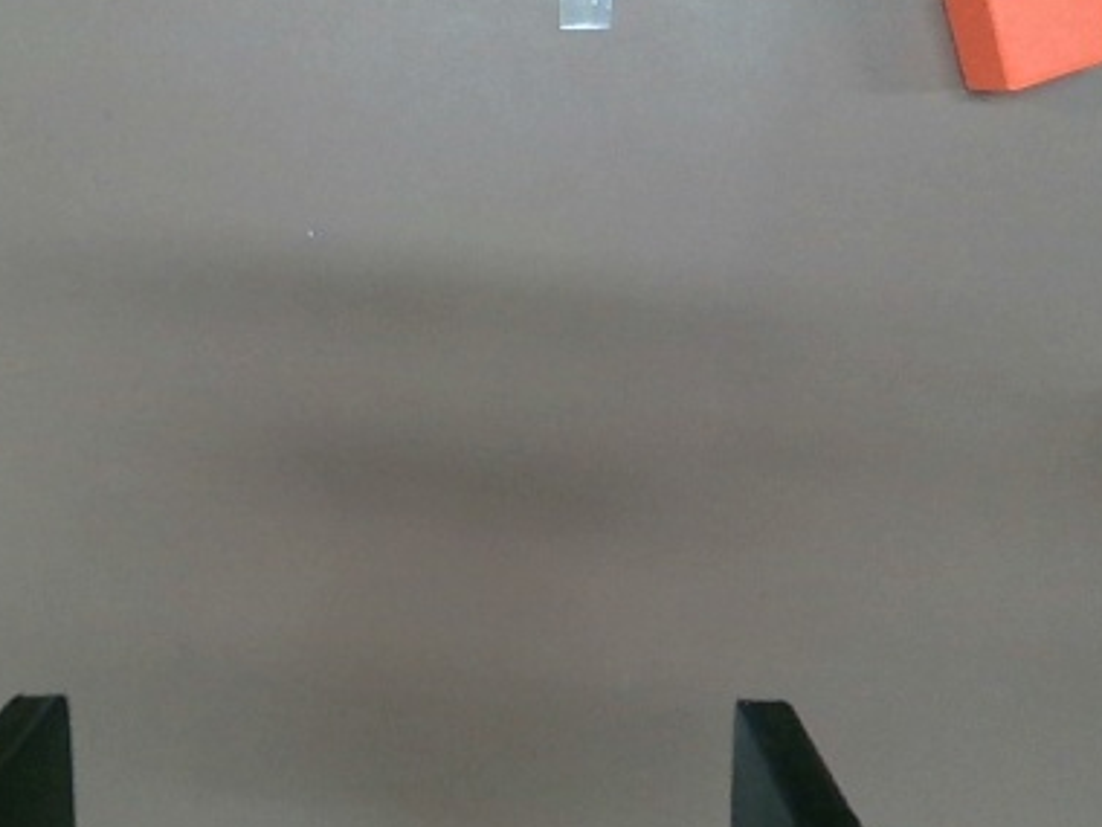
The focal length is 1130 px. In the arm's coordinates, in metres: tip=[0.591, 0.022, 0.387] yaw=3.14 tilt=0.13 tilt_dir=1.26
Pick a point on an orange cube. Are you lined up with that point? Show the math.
Orange cube: pixel (1030, 24)
Spot straight below the gripper: (487, 253)
Gap right in the image ≈ 0.237 m
Gap up in the image ≈ 0.103 m
Image right, in the arm's axes = (cos(yaw), sin(yaw)) = (cos(3.14), sin(3.14)) = (-1.000, 0.002)
Image up, in the arm's axes = (-sin(yaw), cos(yaw)) = (-0.002, -1.000)
Move = gap right × image right + gap up × image up = 0.237 × (-1.000, 0.002) + 0.103 × (-0.002, -1.000) = (-0.237, -0.103) m
Target = tip + move = (0.591, 0.022) + (-0.237, -0.103) = (0.354, -0.081) m
Length of the move = √((-0.237)² + (-0.103)²) = 0.258 m
Lined up (within 0.02 m)? 0.258 ≥ 0.02, so no
